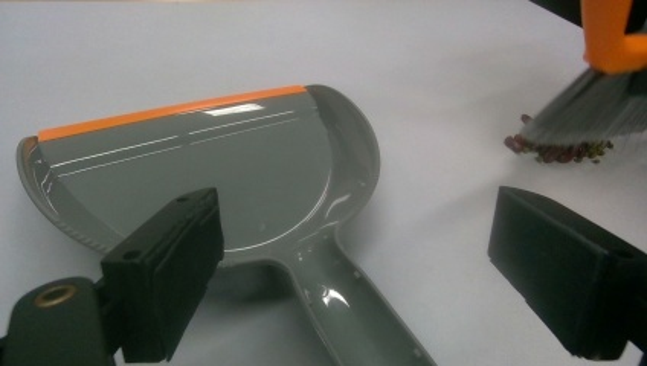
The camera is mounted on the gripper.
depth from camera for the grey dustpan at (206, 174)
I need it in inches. I'd estimate 7.6 in.
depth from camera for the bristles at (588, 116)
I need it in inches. I'd estimate 9.3 in.
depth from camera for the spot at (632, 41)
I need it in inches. I'd estimate 8.0 in.
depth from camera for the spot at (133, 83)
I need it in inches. I'd estimate 9.5 in.
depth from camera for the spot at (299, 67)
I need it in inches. I'd estimate 11.7 in.
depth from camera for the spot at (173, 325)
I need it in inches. I'd estimate 2.6 in.
